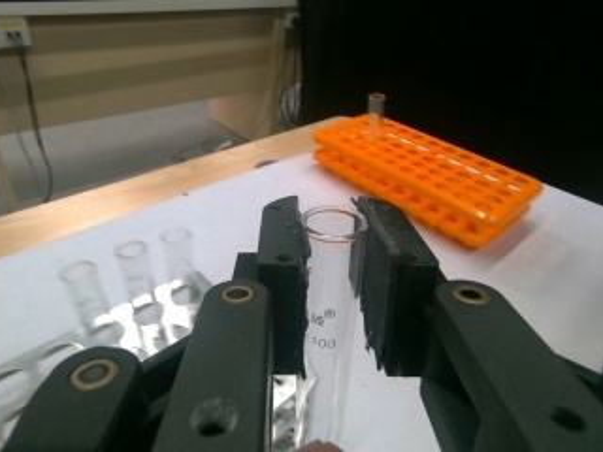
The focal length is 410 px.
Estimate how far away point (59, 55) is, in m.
1.31
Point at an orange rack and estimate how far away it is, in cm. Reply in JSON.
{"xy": [456, 191], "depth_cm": 41.1}
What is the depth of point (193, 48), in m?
1.59
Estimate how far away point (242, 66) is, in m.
1.76
